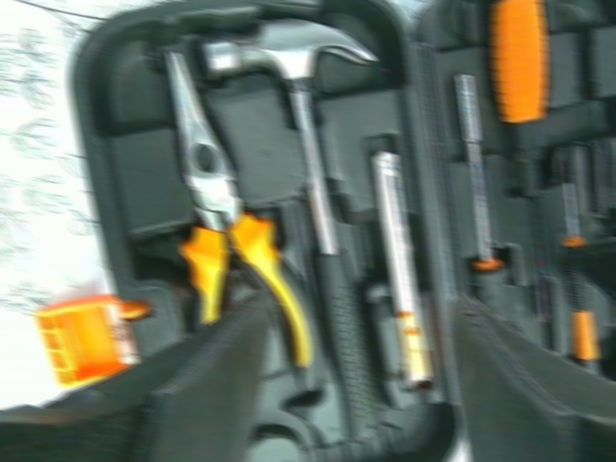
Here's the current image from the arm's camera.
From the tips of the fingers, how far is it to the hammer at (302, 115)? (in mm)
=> about 108 millimeters
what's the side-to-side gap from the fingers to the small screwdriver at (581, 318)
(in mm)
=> right 134 millimeters
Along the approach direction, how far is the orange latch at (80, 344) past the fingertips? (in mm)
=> about 23 millimeters
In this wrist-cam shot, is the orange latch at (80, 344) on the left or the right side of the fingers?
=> left
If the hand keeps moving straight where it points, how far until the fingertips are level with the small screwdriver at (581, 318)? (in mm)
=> about 81 millimeters
